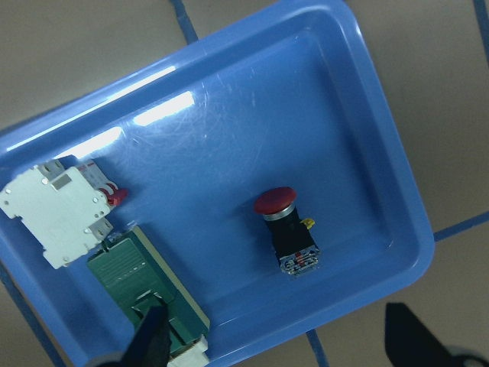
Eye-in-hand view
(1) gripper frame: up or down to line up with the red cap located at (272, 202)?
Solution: up
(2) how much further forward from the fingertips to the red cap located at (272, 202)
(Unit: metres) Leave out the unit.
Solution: 0.135
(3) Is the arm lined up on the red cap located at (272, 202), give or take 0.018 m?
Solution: No.
